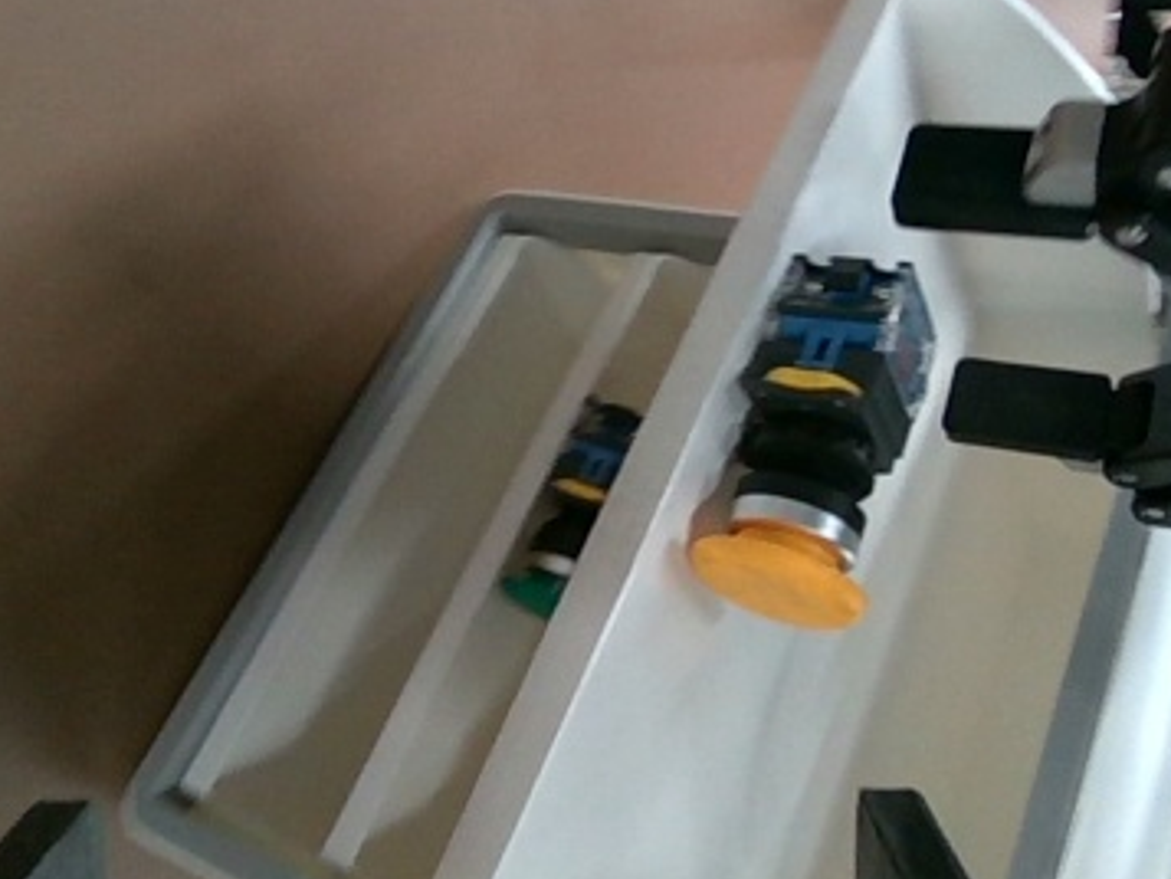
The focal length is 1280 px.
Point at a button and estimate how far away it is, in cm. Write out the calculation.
Position in the image: (818, 444)
Edge pixels: (764, 619), (862, 258)
Apparent size = √((862 - 764)² + (619 - 258)²) = 374 px
Real size ≈ 9.0 cm
Distance from the camera = focal length × real size / apparent size = 1280 × 9.0 / 374 = 30.8 cm
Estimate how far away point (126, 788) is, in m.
0.438
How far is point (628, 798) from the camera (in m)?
0.287
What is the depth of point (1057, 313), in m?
0.421
